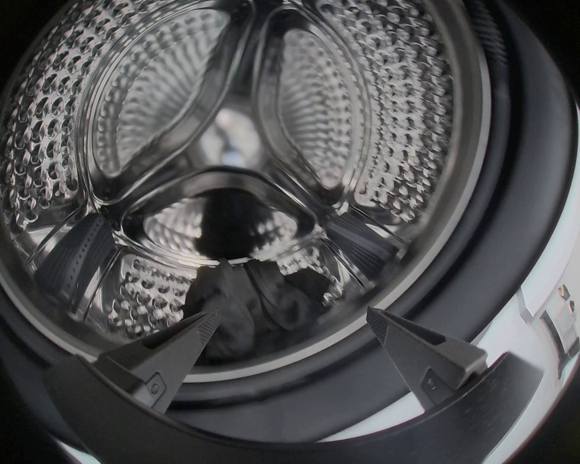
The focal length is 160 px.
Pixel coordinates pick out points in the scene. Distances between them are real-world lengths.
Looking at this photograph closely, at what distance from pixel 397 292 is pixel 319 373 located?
0.313 feet

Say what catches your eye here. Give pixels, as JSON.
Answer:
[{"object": "drum", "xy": [374, 121]}]

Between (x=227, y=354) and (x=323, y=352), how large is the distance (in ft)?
0.289

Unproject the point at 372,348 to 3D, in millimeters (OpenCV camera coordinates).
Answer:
(70, 100, 105)

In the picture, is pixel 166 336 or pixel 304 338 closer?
pixel 166 336

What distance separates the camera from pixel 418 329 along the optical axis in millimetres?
55

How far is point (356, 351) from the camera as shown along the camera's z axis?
10.8cm

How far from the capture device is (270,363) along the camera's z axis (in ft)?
0.364

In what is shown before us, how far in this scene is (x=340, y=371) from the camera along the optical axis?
100 mm

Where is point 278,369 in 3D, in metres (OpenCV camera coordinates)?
(-0.009, 0.118, 0.107)

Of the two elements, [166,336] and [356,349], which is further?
[356,349]

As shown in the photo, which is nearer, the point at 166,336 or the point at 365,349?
the point at 166,336

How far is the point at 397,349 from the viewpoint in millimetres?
60

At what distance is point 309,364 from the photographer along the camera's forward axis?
110mm

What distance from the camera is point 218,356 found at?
112 mm

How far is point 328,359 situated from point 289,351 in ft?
0.115

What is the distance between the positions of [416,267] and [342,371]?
0.105m

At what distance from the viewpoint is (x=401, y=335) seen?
60 millimetres
